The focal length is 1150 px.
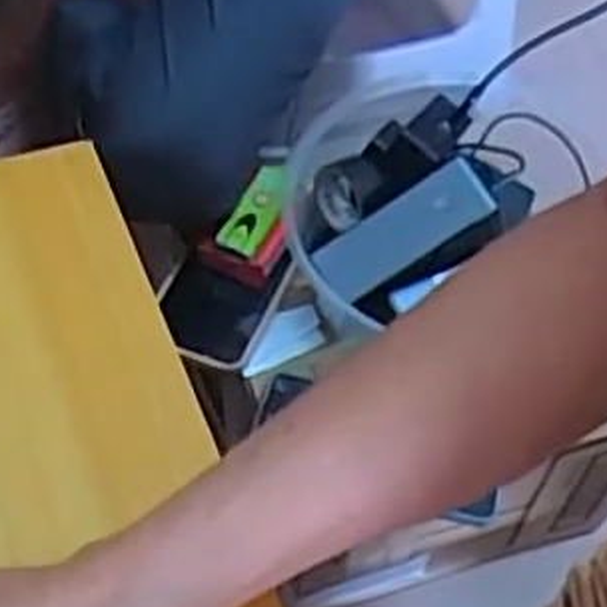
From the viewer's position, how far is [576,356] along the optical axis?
1.112 feet

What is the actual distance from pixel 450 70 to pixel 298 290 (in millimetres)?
377

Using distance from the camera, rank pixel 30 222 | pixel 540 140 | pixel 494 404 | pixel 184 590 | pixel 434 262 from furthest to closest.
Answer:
pixel 540 140
pixel 434 262
pixel 30 222
pixel 494 404
pixel 184 590

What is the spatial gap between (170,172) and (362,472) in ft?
1.652

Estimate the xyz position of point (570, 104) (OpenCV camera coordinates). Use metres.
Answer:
(0.191, -0.142, 0.852)

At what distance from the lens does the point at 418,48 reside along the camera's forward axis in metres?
1.096

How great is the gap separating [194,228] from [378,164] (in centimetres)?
13.9

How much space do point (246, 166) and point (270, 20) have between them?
102 mm

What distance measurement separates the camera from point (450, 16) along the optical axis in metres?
1.385

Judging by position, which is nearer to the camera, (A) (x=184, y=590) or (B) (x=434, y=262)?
(A) (x=184, y=590)

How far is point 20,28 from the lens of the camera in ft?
3.648

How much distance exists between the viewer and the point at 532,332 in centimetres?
33.3

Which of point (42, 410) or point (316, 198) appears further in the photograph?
point (316, 198)

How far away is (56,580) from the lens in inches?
11.57

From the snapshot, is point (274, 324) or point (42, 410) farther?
point (274, 324)

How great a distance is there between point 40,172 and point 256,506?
21.0 centimetres

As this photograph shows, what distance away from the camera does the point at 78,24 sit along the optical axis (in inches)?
37.06

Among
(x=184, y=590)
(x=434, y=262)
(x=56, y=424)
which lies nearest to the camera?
(x=184, y=590)

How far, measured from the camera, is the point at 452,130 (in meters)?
0.825

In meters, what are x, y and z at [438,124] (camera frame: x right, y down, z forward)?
(0.094, -0.124, 0.823)

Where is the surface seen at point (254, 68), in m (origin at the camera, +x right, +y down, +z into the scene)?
(-0.034, -0.159, 0.795)

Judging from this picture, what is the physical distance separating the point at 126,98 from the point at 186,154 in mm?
58

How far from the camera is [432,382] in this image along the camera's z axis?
0.329 m
